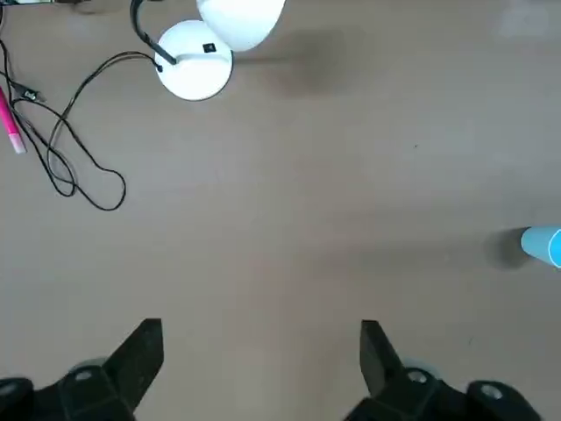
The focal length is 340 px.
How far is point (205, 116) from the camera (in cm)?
62.8
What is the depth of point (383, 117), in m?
0.628
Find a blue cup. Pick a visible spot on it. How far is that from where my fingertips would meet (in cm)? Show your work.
Where the fingertips would meet: at (264, 325), depth ~ 15.6 cm
Blue cup: at (544, 246), depth ~ 57.6 cm
Forward = object depth - fingertip depth = 57.6 - 15.6 = 42.0 cm
Right of the fingertips ~ 45.7 cm
Down from the fingertips ~ 0.2 cm
Distance = sqrt(forward**2 + right**2 + down**2) = sqrt(42.0**2 + 45.7**2 + 0.2**2) = 62.1 cm
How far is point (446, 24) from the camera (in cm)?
61.2
